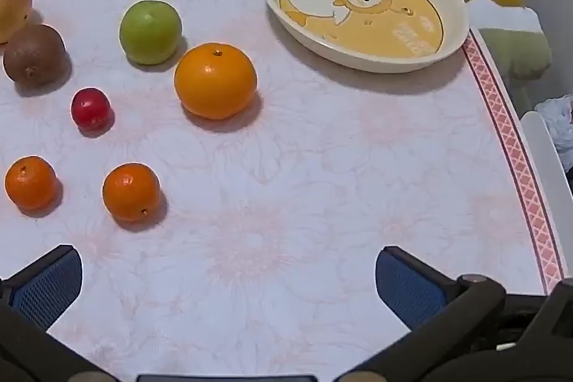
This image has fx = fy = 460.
Suppose you stand behind the camera facing the same way. Which shoulder, right or left, is the brown kiwi @ <34, 60> farther from? -> right
Which side of the orange @ <213, 77> is the inner side, facing the brown kiwi @ <34, 60>, in the image, right or left? -> left
